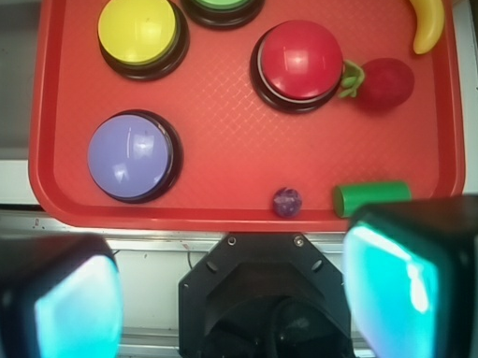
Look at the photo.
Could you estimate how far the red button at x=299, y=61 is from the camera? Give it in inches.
~10.1 inches
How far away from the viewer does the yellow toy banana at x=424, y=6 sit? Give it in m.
~0.290 meters
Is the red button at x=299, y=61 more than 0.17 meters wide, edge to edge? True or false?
false
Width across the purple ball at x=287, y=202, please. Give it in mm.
~26 millimeters
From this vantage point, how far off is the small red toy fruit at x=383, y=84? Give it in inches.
~10.2 inches
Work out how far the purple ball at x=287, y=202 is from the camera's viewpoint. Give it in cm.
~27.2 centimeters
